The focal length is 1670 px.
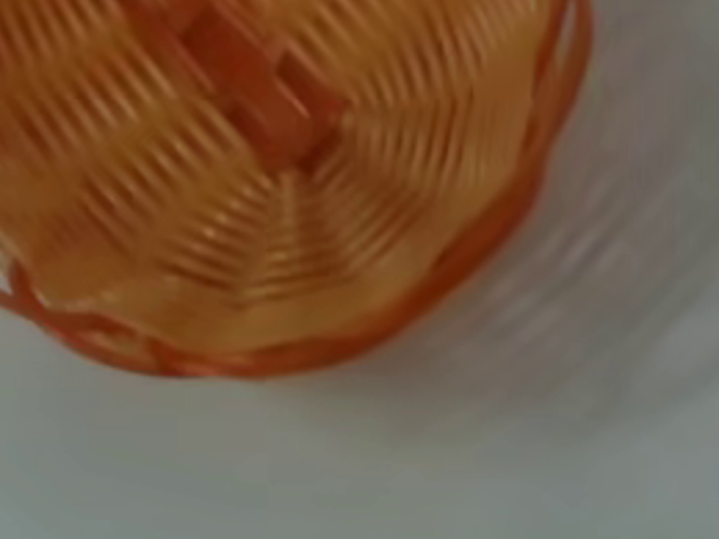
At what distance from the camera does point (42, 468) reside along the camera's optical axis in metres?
0.307

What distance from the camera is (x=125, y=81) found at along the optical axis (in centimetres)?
32.4

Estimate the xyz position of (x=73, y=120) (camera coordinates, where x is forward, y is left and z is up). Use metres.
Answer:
(0.320, 0.054, 0.028)

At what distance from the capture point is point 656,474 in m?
0.271

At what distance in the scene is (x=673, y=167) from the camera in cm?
29.2

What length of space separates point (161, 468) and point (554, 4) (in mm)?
107

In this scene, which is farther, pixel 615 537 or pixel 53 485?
pixel 53 485

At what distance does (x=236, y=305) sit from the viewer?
289 mm

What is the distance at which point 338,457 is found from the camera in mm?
290

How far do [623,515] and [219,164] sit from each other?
9.9cm

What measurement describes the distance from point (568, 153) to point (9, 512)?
0.396ft

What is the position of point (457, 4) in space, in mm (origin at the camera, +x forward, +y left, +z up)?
(295, -17, 45)

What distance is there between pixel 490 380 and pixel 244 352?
0.046 m

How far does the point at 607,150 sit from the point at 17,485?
0.404 ft

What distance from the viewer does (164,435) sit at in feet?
0.992

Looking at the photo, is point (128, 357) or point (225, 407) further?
point (225, 407)

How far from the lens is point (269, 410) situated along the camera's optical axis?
0.298 metres

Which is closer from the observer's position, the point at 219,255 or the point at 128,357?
the point at 128,357

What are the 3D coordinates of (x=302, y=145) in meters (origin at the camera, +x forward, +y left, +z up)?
(0.306, 0.010, 0.022)

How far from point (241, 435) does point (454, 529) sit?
4.4 centimetres

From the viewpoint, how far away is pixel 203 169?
1.018ft
